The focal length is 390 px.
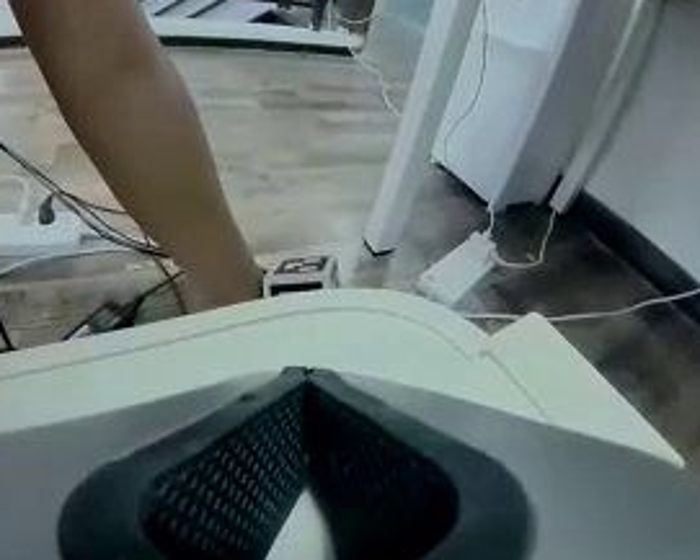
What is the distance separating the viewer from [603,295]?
3.009 ft

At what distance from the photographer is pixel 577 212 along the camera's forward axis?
3.794ft

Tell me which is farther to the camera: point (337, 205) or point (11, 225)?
point (337, 205)

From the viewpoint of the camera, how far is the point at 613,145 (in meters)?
1.001

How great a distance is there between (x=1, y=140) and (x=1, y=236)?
47.0cm

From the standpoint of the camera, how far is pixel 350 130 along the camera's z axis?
4.144 feet

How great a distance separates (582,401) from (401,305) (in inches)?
3.66

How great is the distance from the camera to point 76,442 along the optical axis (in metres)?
0.116

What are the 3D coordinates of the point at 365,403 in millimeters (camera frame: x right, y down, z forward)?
(4, 31, 100)

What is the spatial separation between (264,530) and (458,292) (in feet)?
2.340

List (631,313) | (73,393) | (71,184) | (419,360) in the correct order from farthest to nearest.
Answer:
(631,313) → (71,184) → (419,360) → (73,393)

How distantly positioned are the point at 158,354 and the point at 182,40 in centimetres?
203.8

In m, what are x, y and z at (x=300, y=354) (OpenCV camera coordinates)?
(-0.018, 0.028, 0.147)

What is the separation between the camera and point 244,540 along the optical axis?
0.089 metres

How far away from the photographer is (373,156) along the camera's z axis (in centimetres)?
116.8

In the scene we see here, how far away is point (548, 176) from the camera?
1108mm

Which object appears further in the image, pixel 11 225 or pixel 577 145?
pixel 577 145

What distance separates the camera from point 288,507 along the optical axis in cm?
10.8

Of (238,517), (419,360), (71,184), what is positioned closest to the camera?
(238,517)

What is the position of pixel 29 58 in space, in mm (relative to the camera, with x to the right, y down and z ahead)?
(-1397, -896, 1173)

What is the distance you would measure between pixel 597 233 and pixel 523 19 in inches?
26.58

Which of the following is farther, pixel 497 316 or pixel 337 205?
pixel 337 205

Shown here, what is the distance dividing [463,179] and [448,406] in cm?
107.6
